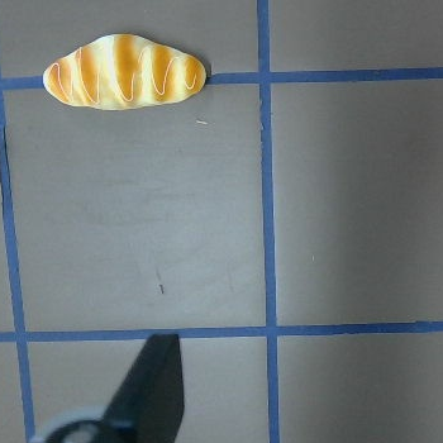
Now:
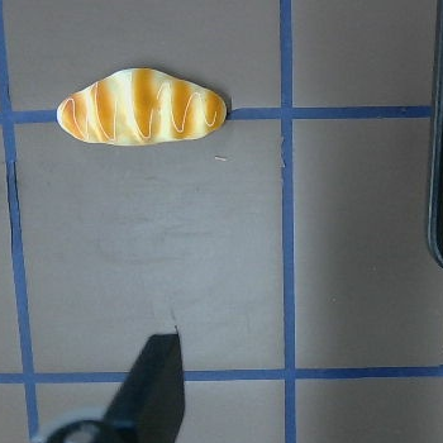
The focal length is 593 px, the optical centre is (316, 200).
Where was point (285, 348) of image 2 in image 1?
[266, 306]
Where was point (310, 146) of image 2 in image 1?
[288, 109]
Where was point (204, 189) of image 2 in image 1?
[186, 151]
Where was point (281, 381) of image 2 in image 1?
[263, 338]
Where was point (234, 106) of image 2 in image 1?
[214, 71]
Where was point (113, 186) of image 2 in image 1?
[99, 150]
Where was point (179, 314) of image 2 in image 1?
[164, 273]
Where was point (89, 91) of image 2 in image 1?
[73, 56]
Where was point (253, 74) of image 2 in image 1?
[232, 39]
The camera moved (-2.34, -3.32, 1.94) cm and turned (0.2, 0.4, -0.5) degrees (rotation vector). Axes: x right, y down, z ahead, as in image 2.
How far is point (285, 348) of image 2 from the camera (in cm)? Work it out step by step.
In image 1: (266, 306)
Lens distortion: small
Without the rotation = (266, 306) rotated by (-0.2, -0.4, 0.5) degrees = (261, 308)
Parallax in y = 308 − 348 = -40 px
Pixels from centre = 308 − 200 = 108 px
Depth = (focal length × move down − pixels from centre × move ahead) ÷ parallax = (593 × (-3.32) − 108 × 1.94) ÷ (-40) = (-1968.76 − 209.52) ÷ (-40) = -2178.28 ÷ (-40) = 54.5 cm
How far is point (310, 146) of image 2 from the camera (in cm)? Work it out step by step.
In image 1: (288, 109)
Lens distortion: small
Without the rotation = (288, 109) rotated by (-0.2, -0.4, 0.5) degrees = (285, 111)
Parallax in y = 111 − 146 = -35 px
Pixels from centre = 111 − 200 = -89 px
Depth = (focal length × move down − pixels from centre × move ahead) ÷ parallax = (593 × (-3.32) − (-89) × 1.94) ÷ (-35) = (-1968.76 − (-172.66)) ÷ (-35) = -1796.1 ÷ (-35) = 51.3 cm
